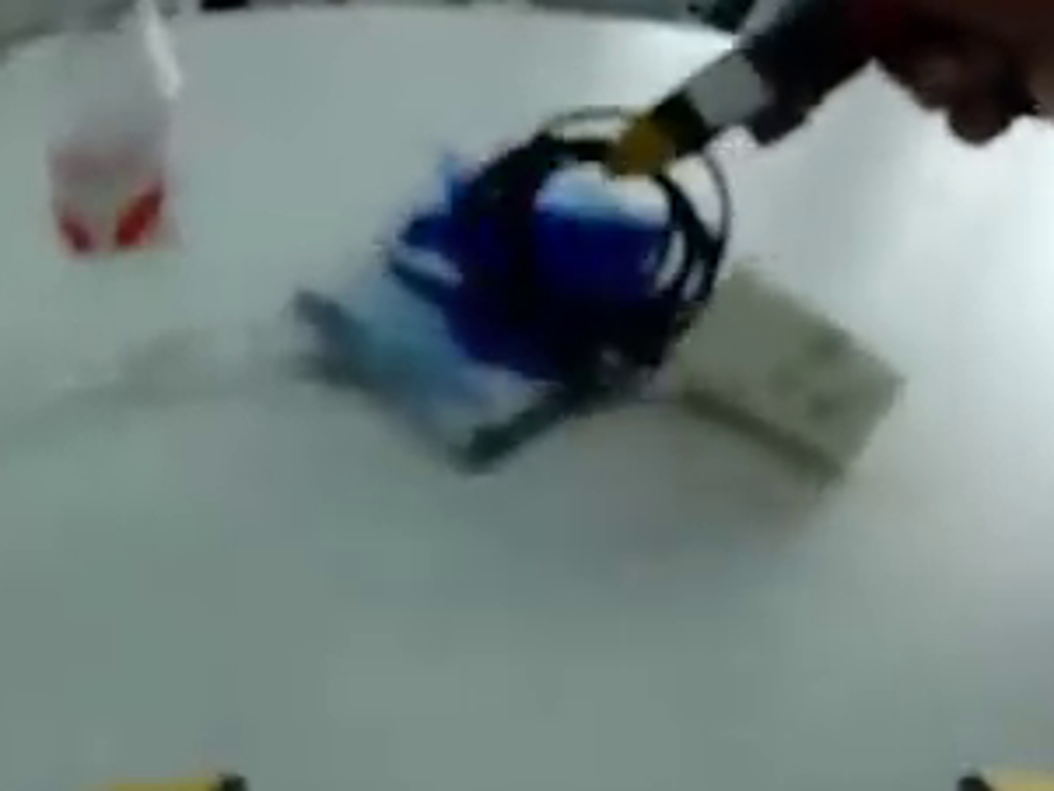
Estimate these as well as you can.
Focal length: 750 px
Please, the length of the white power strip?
Best guess, 8.4 cm.
